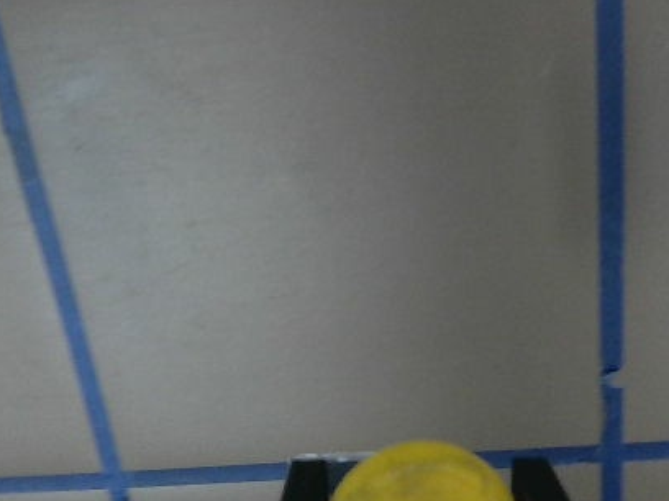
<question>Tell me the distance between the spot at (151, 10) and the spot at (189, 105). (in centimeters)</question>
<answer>~3.9 centimeters</answer>
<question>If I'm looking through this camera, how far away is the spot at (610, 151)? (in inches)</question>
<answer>Somewhere near 11.5 inches.</answer>
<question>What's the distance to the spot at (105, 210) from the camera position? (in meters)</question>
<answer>I'd say 0.331 meters.</answer>
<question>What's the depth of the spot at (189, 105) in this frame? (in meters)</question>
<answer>Depth: 0.307 meters.</answer>
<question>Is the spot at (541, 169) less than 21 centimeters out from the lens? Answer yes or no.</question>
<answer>no</answer>
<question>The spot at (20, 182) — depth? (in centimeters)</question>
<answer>I'd estimate 33.1 centimeters.</answer>
